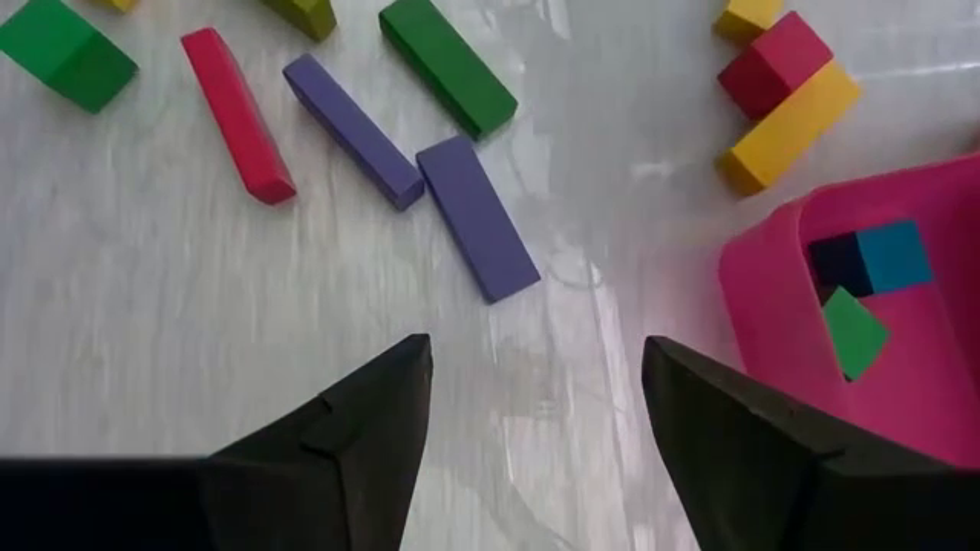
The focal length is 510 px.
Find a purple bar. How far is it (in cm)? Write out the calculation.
Location: (478, 221)
Endpoints: (439, 144), (515, 293)
Apparent size = sqrt((515 - 439)^2 + (293 - 144)^2) = 167 px
Real size: about 7.5 cm
Distance from the camera = focal length * real size / apparent size = 510 * 7.5 / 167 = 22.9 cm
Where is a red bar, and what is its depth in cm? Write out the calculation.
Location: (264, 170)
Endpoints: (197, 30), (277, 202)
Apparent size = sqrt((277 - 197)^2 + (202 - 30)^2) = 190 px
Real size: about 8.1 cm
Distance from the camera = focal length * real size / apparent size = 510 * 8.1 / 190 = 21.7 cm
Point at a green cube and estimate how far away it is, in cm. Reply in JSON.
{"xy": [52, 43], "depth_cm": 20.7}
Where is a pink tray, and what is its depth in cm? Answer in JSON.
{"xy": [913, 398], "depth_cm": 24.3}
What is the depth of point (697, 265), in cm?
24.5
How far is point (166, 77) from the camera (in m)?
0.237
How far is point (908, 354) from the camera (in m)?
0.246
